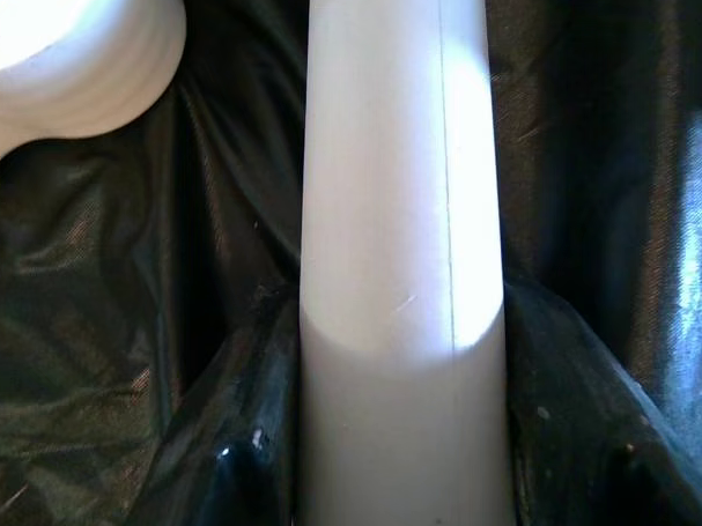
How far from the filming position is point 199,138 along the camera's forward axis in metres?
0.11

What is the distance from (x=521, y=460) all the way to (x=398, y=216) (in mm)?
41

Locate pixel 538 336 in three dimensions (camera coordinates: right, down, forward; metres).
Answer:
(0.028, 0.011, 0.068)

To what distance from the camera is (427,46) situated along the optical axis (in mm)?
77

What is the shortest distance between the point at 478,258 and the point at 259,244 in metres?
0.05

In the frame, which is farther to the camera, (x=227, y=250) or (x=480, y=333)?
(x=227, y=250)

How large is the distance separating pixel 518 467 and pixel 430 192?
44 millimetres

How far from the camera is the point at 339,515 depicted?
0.233ft

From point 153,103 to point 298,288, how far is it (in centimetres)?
6.1

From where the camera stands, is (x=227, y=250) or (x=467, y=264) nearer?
(x=467, y=264)

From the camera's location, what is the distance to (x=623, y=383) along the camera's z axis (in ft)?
0.20

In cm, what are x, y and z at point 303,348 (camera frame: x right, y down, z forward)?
(-0.8, 1.4, 7.6)

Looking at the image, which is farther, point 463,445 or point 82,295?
point 82,295

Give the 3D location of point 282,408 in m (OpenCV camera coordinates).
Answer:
(-0.009, 0.020, 0.065)

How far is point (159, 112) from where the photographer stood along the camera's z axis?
0.11 metres

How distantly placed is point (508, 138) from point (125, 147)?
0.09 m

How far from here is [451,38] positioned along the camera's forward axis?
0.257 feet

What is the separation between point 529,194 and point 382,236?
3.7 cm

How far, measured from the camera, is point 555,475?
6.1cm

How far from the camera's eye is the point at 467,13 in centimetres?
8.0

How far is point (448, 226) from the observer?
73 millimetres
